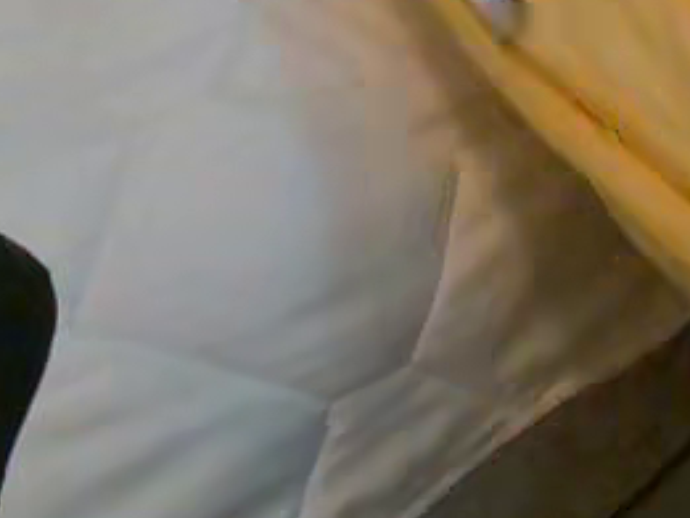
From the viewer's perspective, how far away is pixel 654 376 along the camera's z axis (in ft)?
1.572

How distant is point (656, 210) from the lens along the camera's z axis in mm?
343

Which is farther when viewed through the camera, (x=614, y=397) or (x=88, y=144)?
(x=614, y=397)

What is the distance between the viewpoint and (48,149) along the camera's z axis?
0.390 m

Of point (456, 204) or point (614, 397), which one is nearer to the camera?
point (456, 204)

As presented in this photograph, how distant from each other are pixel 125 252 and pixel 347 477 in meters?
0.107

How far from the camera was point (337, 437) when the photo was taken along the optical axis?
0.367 meters

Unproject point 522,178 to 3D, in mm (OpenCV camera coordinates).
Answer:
(64, -30, 398)

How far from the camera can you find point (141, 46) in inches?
16.50

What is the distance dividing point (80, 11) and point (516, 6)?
17.9cm

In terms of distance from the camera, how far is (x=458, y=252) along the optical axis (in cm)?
38.6

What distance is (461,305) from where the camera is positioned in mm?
385

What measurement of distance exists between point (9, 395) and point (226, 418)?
10.45 inches

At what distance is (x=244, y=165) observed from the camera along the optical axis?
1.257ft

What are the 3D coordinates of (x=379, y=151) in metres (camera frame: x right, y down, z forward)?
(0.012, -0.039, 0.390)

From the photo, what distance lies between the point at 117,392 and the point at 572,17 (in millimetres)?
201

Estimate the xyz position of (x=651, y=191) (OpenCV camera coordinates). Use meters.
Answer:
(0.097, -0.022, 0.346)

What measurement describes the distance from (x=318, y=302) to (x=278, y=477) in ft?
0.195

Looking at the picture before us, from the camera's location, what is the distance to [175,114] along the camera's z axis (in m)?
0.396

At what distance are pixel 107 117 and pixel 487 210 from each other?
0.473ft
